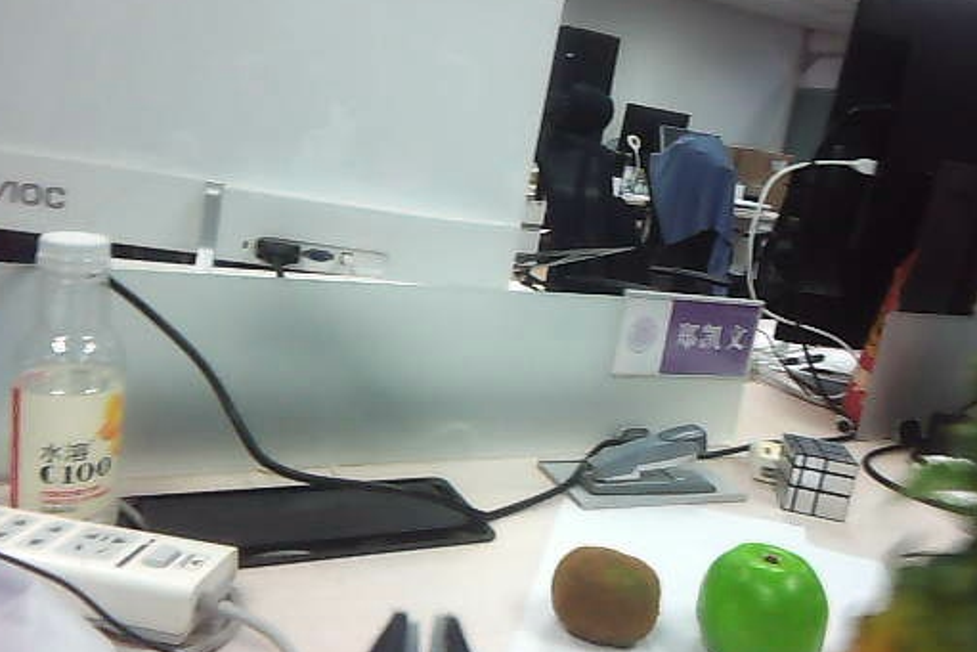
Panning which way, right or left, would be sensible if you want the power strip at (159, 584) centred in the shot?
left
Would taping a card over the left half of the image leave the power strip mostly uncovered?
no
